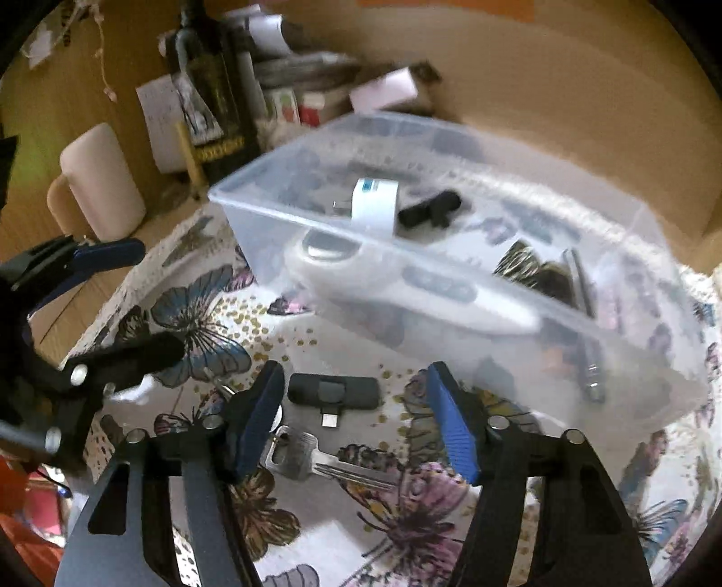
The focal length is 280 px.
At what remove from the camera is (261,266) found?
15.7 centimetres

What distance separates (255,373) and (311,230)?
8.5 centimetres

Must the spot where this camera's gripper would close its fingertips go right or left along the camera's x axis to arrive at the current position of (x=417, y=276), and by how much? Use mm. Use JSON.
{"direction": "right", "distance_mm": 20}

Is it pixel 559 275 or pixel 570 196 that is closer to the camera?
pixel 559 275

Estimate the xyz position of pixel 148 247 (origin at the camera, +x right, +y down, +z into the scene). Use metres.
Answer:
(-0.220, -0.056, 0.236)

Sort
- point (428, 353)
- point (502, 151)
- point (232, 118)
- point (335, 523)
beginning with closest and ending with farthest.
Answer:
point (335, 523) < point (428, 353) < point (502, 151) < point (232, 118)

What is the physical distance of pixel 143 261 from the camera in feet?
0.690

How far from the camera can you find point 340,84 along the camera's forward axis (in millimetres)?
227

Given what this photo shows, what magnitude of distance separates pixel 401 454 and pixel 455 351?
0.053 m

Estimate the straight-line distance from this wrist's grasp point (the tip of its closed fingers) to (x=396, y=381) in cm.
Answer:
2.1

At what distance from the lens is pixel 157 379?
13.9cm

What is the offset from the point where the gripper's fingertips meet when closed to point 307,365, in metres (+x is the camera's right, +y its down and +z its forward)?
(-0.026, -0.002, 0.013)

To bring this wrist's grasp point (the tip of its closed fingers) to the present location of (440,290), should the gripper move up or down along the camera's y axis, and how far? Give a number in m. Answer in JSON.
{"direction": "up", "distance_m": 0.040}

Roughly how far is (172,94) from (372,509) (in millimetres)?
452

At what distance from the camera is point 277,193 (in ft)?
0.531

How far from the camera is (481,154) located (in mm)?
185

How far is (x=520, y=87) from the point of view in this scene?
0.199 meters

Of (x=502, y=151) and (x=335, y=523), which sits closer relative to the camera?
(x=335, y=523)

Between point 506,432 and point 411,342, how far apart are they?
67 millimetres

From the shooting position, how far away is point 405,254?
8.7 centimetres

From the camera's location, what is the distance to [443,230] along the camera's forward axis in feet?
0.667

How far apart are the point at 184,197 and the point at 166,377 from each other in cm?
26.8

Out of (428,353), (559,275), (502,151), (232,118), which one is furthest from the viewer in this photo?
(232,118)

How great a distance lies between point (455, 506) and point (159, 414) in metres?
0.164

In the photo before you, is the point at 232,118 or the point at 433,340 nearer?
the point at 433,340

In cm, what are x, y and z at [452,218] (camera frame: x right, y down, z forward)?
(8.1, -6.8, 21.4)

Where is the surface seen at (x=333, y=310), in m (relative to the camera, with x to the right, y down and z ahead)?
(-0.011, 0.005, 0.146)
